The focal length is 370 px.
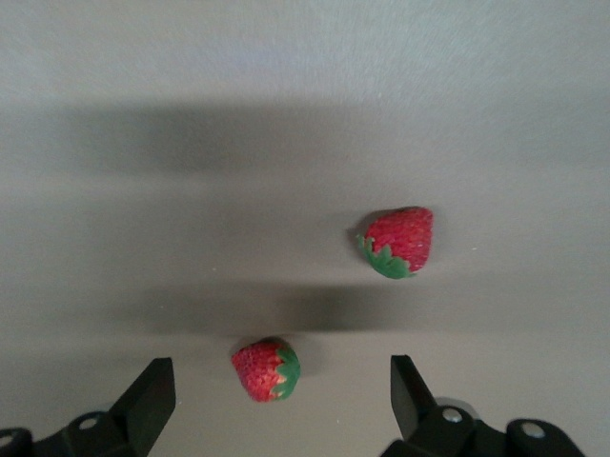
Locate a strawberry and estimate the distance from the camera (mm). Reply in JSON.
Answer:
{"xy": [267, 370], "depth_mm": 193}

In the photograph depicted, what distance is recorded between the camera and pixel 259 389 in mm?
194

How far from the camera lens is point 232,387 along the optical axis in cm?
22.4

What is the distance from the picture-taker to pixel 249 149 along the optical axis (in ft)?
0.568

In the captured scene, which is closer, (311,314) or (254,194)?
(254,194)

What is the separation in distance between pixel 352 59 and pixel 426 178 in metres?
0.065

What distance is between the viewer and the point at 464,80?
161mm

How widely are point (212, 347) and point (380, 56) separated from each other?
17.7cm

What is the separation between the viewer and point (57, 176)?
17.8 centimetres

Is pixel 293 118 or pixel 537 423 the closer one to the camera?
pixel 537 423

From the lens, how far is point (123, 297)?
20.2 cm

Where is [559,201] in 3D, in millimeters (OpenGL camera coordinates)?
(124, 14, -180)

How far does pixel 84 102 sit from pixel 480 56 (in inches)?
6.97

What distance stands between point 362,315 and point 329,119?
0.351 ft

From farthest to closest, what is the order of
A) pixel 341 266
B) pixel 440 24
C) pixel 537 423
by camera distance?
pixel 341 266 → pixel 440 24 → pixel 537 423

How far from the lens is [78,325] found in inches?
8.22

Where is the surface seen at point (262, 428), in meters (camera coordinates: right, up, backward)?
(-0.029, -0.127, -0.234)

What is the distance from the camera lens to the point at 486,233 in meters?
0.187
